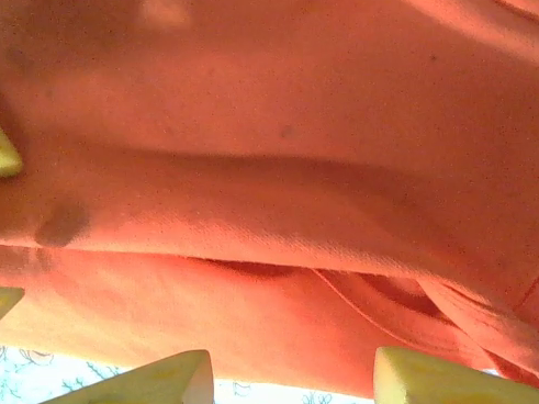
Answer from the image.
- Please estimate the fingertips' distance from the orange cloth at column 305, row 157. No need to be exact. Tell me briefly.
- 4 inches in a straight line.
